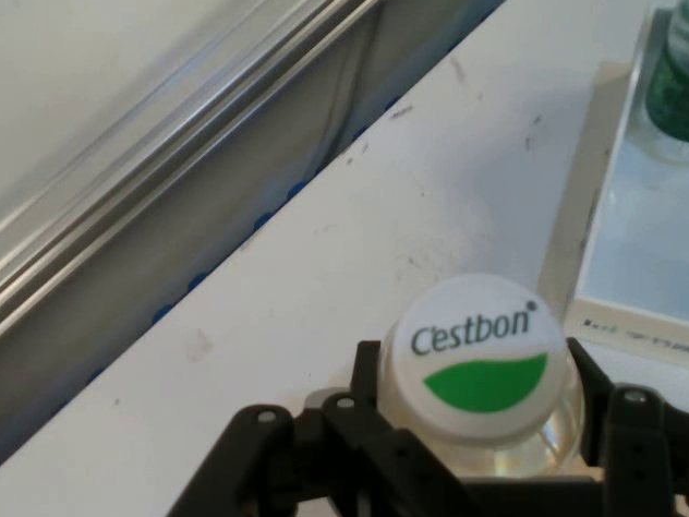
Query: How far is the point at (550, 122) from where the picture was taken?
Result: Relative to the camera, the point at (550, 122) sits at a depth of 18.6 in.
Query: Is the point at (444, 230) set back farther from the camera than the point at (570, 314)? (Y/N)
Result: Y
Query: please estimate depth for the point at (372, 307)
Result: The camera is separated from the point at (372, 307) by 18.0 in.
